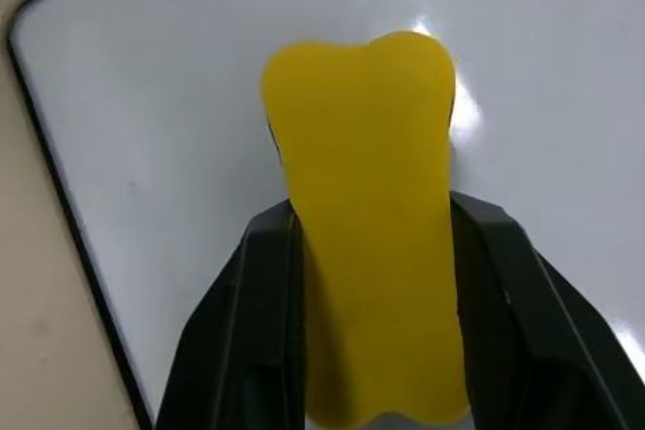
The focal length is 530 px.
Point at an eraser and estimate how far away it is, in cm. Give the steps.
Position in the image: (363, 251)
Opposite edges: (356, 45), (380, 414)
Size in pixels = √((380 − 356)² + (414 − 45)²) = 370 px
Real size ≈ 6.4 cm
Depth = focal length × real size / size in pixels = 530 × 6.4 / 370 = 9.2 cm
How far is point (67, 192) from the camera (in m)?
0.139
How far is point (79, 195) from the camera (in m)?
0.138
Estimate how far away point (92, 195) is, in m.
0.137
